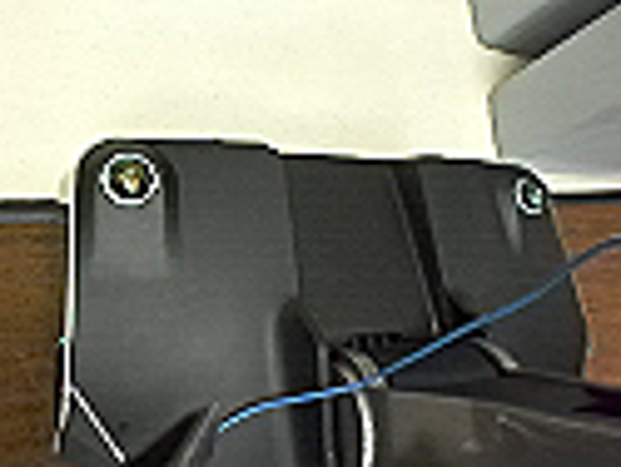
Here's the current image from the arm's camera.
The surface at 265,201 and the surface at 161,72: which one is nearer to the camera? the surface at 265,201
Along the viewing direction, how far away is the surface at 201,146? 482mm
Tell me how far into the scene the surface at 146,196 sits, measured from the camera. 440mm
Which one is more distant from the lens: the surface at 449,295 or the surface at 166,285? the surface at 449,295
